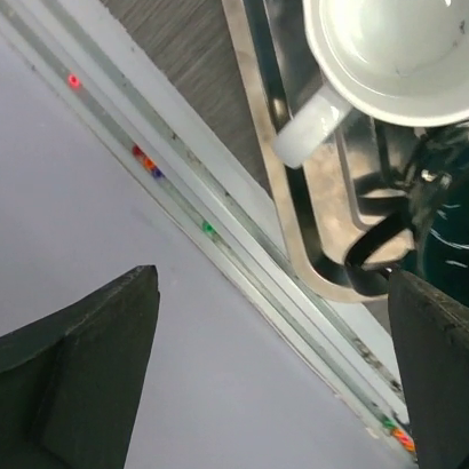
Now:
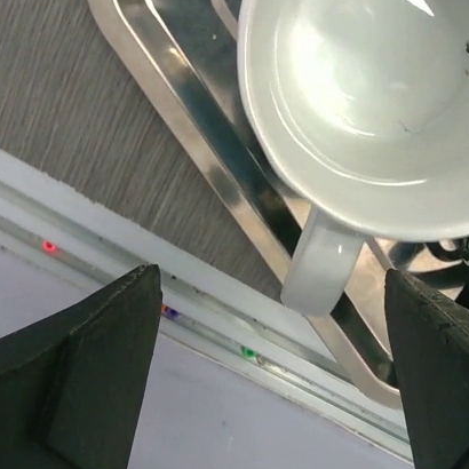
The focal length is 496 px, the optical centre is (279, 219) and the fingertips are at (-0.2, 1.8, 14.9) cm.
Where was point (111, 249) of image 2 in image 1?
[131, 95]
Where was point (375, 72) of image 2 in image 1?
[390, 21]
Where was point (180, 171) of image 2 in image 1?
[215, 45]
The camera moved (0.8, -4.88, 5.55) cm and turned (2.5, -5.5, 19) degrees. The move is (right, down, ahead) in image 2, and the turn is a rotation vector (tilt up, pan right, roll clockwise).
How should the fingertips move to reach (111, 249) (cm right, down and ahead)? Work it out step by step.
Match in image 1: (131, 95)
Lens distortion: small
With the camera's turn undone = (131, 95) rotated by (-2.5, 5.5, -19) degrees = (154, 166)
Parallax in y = 166 − 249 = -83 px
Pixels from centre = 166 − 219 = -53 px
Depth = (focal length × move down − pixels from centre × move ahead) ÷ parallax = (496 × (-4.88) − (-53) × 5.55) ÷ (-83) = (-2420.48 − (-294.15)) ÷ (-83) = -2126.33 ÷ (-83) = 25.6 cm
Right of the camera = (x − centre x) × depth ÷ focal length = (111 − 279) × 25.6 ÷ 496 = -8.7 cm
Down from the camera = (y − centre y) × depth ÷ focal length = (249 − 219) × 25.6 ÷ 496 = 1.5 cm
Offset = (right, down, depth) − fingertips = (-8.7, 1.5, 25.6) − (-0.2, 1.8, 14.9) = (-8.5, -0.3, 10.7) cm
Between the fingers? no
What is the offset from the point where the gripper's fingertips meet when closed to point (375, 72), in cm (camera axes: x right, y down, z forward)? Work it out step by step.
Match in image 1: (390, 21)
Lens distortion: small
With the camera's turn undone = (390, 21) rotated by (-2.5, 5.5, -19) degrees = (370, 9)
Parallax in y = 9 − 72 = -63 px
Pixels from centre = 9 − 219 = -210 px
Depth = (focal length × move down − pixels from centre × move ahead) ÷ parallax = (496 × (-4.88) − (-210) × 5.55) ÷ (-63) = (-2420.48 − (-1165.5)) ÷ (-63) = -1254.98 ÷ (-63) = 19.9 cm
Right of the camera = (x − centre x) × depth ÷ focal length = (375 − 279) × 19.9 ÷ 496 = 3.9 cm
Down from the camera = (y − centre y) × depth ÷ focal length = (72 − 219) × 19.9 ÷ 496 = -5.9 cm
Offset = (right, down, depth) − fingertips = (3.9, -5.9, 19.9) − (-0.2, 1.8, 14.9) = (4.1, -7.7, 5.0) cm
Between the fingers? no
